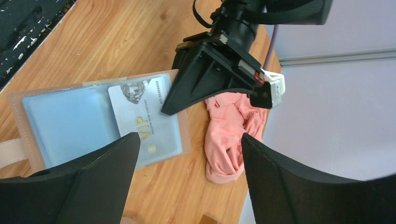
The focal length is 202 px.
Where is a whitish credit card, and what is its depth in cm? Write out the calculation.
Pixel: (140, 116)
Opposite edges: (138, 78), (160, 160)
Size in the image = sqrt((160 - 138)^2 + (160 - 78)^2) = 85 px
Actual size ≈ 9.2 cm
Depth = focal length * actual size / size in the image = 202 * 9.2 / 85 = 21.9 cm
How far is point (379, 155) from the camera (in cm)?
58.2
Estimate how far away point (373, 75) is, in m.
0.69
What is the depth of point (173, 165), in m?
0.43
